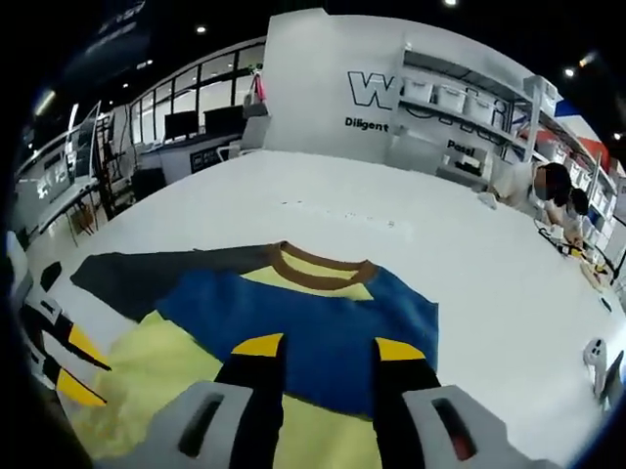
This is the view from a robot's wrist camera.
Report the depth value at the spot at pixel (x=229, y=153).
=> The spot at pixel (x=229, y=153) sits about 1973mm away.
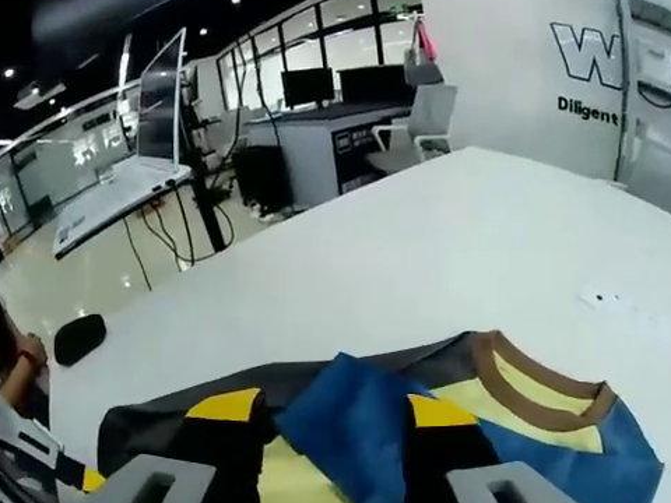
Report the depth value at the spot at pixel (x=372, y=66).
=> The spot at pixel (x=372, y=66) sits about 2903mm away.
